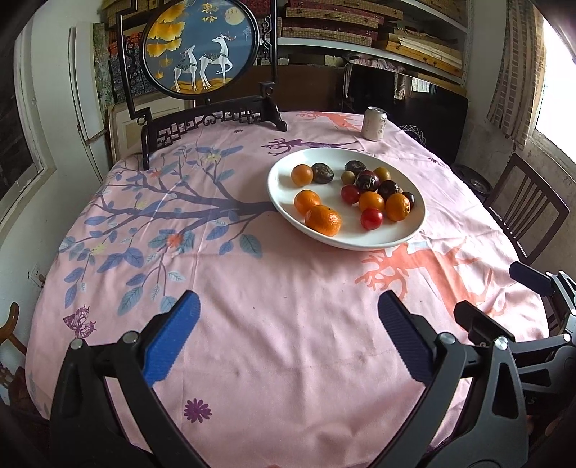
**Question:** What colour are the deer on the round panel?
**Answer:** The deer are white.

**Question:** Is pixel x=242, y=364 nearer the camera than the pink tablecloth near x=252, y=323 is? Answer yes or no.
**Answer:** Yes

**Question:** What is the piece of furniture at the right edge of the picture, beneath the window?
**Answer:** It is a dark wooden chair with a slatted back.

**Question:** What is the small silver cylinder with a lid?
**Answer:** A metal can or canister

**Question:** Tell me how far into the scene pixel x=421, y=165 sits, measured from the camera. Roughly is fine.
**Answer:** 0.46 m, roughly.

